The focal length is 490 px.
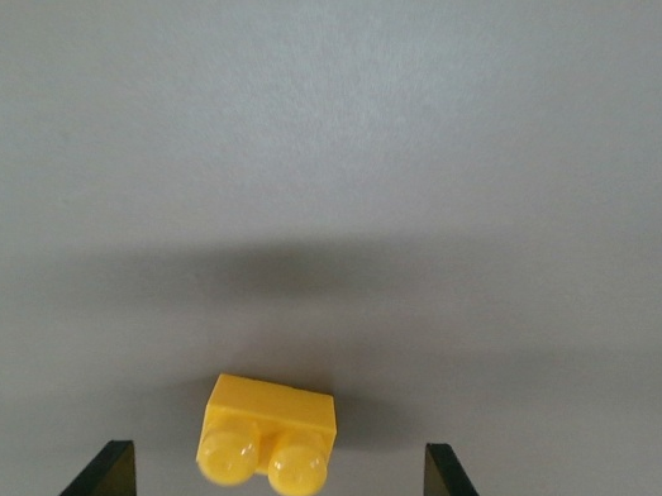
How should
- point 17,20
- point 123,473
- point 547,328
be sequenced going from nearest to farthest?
point 123,473
point 17,20
point 547,328

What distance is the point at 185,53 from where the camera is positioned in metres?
0.233

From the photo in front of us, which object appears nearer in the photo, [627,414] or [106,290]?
[106,290]

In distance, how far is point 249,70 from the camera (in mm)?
236

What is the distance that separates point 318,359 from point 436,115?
0.451 feet

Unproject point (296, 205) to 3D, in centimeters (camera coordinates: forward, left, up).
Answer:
(24.6, 1.7, 2.1)

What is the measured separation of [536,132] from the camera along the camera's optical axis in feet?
0.813

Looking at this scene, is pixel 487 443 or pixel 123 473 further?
pixel 487 443

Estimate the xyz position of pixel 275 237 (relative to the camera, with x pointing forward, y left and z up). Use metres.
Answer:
(0.248, 0.028, 0.005)

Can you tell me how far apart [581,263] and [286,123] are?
0.168m

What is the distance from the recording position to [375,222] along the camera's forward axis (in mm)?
249

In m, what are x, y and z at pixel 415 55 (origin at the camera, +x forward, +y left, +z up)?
(0.239, -0.040, 0.092)

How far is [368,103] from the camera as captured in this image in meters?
0.241

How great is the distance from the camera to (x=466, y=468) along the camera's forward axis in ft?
0.892

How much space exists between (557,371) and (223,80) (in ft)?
0.755

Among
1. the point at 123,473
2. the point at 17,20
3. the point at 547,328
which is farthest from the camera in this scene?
the point at 547,328

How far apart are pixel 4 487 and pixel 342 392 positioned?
0.196m

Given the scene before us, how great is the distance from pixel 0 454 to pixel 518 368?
286 mm

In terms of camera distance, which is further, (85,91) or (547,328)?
(547,328)

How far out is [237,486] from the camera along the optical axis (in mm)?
266

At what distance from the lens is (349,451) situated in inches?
10.50

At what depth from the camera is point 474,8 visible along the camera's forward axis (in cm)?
23.8

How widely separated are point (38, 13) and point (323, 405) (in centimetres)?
23.2
